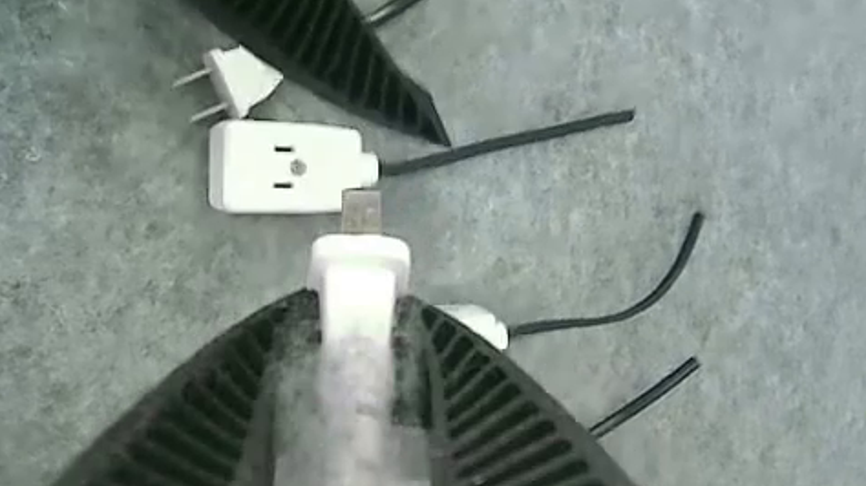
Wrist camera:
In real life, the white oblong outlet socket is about 5.8 centimetres long.
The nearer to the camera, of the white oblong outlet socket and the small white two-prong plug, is the small white two-prong plug.
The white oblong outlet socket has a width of 3.0 centimetres.
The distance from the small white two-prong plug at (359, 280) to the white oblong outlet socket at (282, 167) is 15.5 centimetres.
